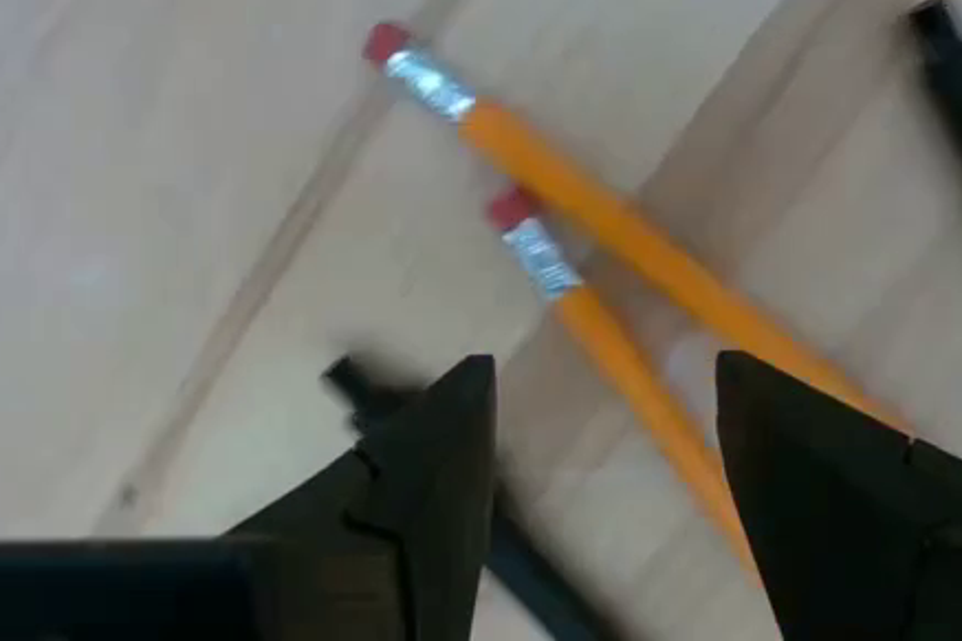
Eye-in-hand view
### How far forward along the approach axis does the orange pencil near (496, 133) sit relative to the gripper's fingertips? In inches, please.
0.9 inches

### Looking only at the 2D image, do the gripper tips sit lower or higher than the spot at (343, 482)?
higher

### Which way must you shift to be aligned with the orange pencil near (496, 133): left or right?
left

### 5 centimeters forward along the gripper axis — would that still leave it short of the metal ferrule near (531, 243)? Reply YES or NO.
NO

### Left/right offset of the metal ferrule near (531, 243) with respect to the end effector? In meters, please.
left by 0.011 meters

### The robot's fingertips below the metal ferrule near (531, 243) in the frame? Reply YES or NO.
YES

